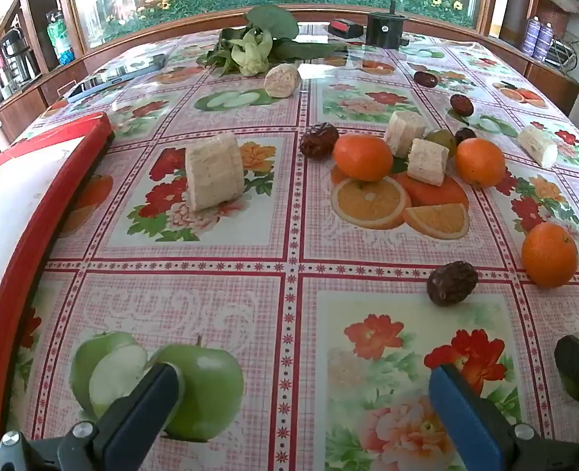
Estimate the distance from the camera to the pale chunk at (538, 145). Answer in centimetres.

19.5

Which is farther from the spot the photo was taken from, the red-rimmed white tray at (63, 196) or the surface at (219, 375)?

red-rimmed white tray at (63, 196)

The black block at (384, 30) is how far from the surface at (260, 458), in centimetres?

53.5

Determine whether the wrinkled dark date at (452, 282) is positioned farther from the camera than the black block at (384, 30).

No.

Tell me the distance from the viewpoint to the surface at (260, 458). Answer in centimetres.

8.6

So which is further, the surface at (343, 380) or the surface at (522, 197)?

surface at (522, 197)

Could you work out the distance between the surface at (522, 197) and the red-rimmed white tray at (63, 196), in centimetres?

33.1

How far is the pale chunk at (538, 145) located from the surface at (219, 375), in centimetres?

30.2

